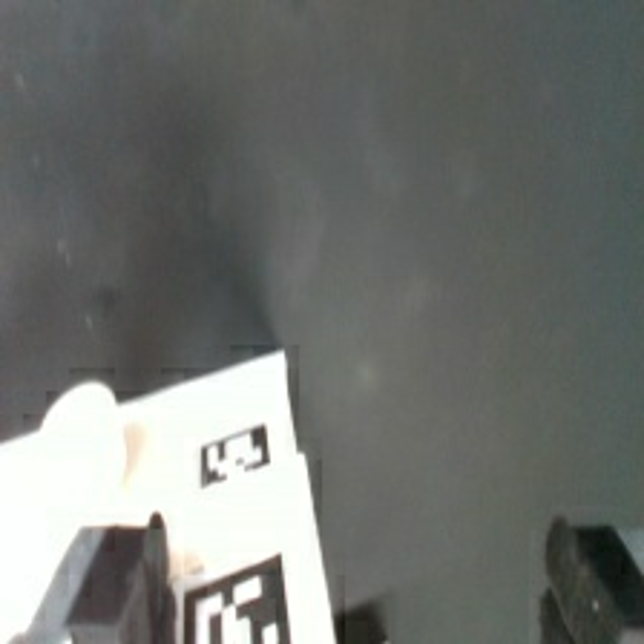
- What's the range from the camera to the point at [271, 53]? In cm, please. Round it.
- approx. 13 centimeters
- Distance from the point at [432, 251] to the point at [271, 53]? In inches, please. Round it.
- approx. 3 inches
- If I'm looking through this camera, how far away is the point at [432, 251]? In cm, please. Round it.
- approx. 16 centimeters
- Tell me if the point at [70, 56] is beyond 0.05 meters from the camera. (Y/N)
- Y
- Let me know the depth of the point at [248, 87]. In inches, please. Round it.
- approx. 5 inches
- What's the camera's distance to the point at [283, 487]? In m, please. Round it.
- approx. 0.12 meters
